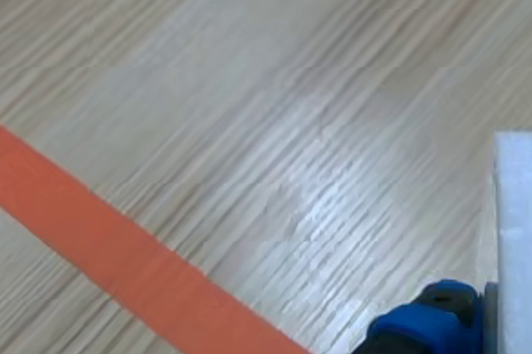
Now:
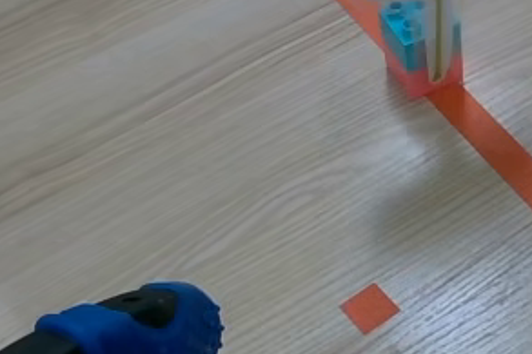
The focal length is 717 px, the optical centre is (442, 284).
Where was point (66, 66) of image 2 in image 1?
out of view
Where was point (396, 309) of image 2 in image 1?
out of view
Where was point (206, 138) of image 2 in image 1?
out of view
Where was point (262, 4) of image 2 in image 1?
out of view
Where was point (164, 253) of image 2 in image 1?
out of view
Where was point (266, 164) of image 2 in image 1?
out of view
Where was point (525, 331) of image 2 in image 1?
out of view
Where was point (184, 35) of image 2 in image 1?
out of view
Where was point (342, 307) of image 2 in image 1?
out of view
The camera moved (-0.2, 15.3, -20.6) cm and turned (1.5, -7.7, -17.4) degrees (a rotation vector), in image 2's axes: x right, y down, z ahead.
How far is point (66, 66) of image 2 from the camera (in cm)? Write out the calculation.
Same point in image 1: out of view, so can't triangulate
Estimated depth ~ 41.7 cm
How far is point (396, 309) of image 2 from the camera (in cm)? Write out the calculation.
Same point in image 1: out of view, so can't triangulate
Estimated depth ~ 32.6 cm
